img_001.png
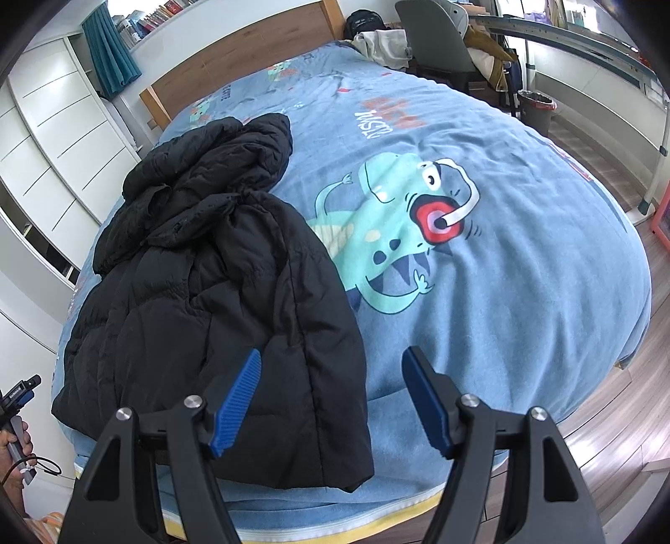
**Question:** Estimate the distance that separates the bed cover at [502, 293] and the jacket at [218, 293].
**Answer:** 0.254m

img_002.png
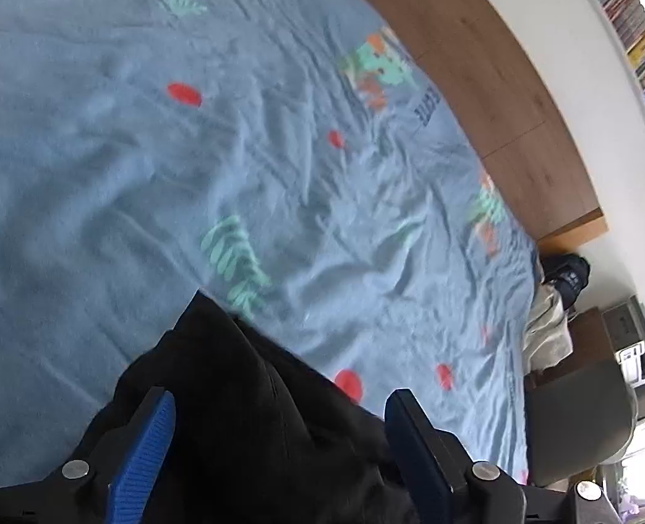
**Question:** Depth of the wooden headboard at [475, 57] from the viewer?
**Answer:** 1.155m

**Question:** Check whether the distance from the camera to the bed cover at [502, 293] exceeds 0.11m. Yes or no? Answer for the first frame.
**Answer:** Yes

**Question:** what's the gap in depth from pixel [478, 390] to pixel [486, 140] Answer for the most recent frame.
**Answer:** 0.663m

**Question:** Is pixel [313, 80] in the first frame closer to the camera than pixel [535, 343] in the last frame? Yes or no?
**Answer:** Yes

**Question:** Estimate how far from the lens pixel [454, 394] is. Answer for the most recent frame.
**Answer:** 0.562m

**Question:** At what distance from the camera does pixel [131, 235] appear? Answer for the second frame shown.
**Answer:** 0.250m

